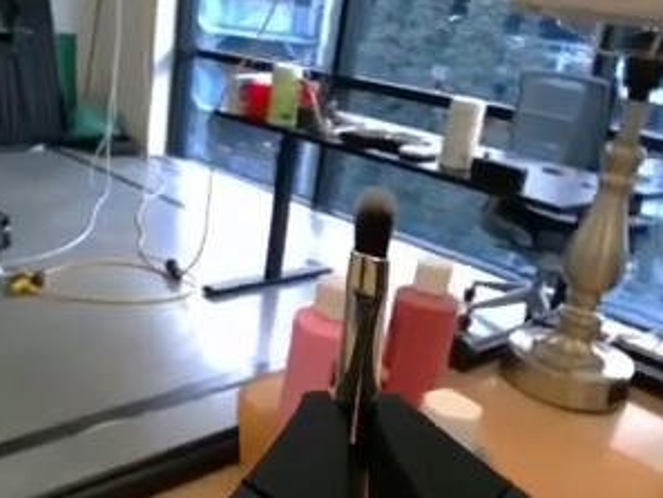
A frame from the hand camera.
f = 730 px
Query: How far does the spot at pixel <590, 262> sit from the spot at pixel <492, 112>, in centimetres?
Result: Taking depth into account, the spot at pixel <492, 112> and the spot at pixel <590, 262> are 312.3 centimetres apart.
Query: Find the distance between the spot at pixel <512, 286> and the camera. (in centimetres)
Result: The spot at pixel <512, 286> appears at a camera distance of 357.2 centimetres.
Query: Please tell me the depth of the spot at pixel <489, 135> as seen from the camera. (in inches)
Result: Along the camera's viewing axis, the spot at pixel <489, 135> is 143.9 inches out.
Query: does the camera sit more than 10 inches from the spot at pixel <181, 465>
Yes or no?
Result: yes
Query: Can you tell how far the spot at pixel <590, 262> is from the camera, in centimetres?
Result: The z-distance from the camera to the spot at pixel <590, 262> is 71.9 centimetres.
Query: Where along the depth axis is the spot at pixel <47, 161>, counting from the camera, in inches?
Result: Seen from the camera, the spot at pixel <47, 161> lies at a depth of 187.6 inches.
